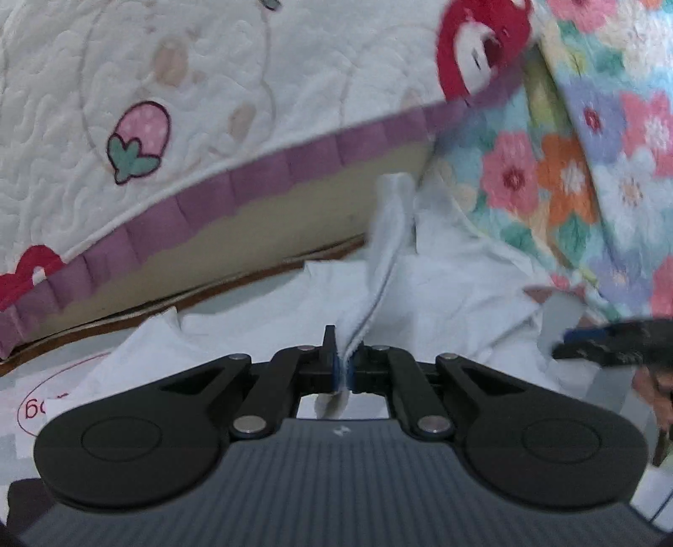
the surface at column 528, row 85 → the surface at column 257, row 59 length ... 455 millimetres
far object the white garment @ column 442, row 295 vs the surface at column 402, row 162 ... The surface at column 402, row 162
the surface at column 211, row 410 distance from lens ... 65 millimetres
